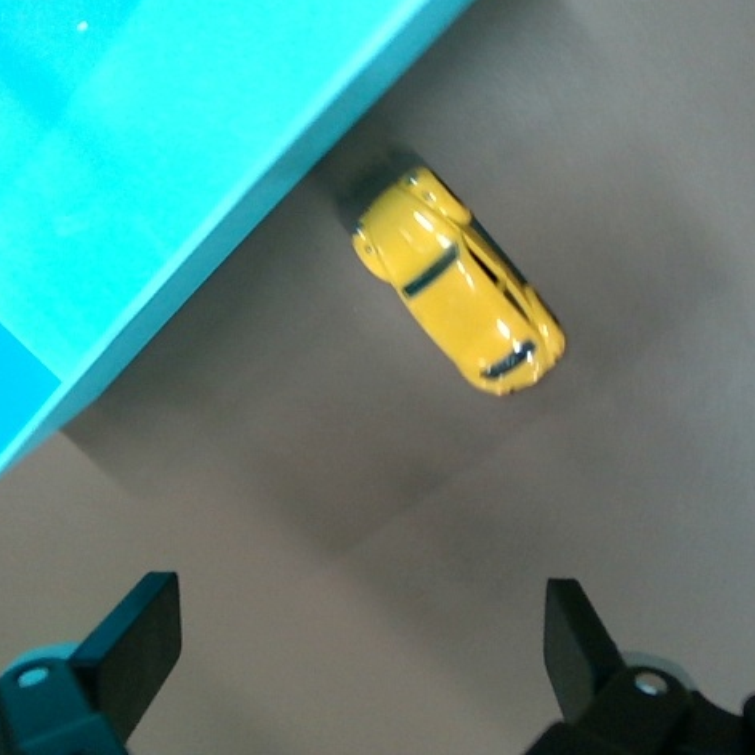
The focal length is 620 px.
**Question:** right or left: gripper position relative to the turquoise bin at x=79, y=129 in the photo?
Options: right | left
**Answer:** right

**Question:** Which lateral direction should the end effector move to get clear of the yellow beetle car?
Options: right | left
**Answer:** left

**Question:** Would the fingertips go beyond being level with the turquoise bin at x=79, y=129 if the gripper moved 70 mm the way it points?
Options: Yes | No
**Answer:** No

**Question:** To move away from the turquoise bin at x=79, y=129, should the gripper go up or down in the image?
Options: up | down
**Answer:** down

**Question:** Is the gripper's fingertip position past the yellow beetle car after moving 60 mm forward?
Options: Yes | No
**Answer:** No

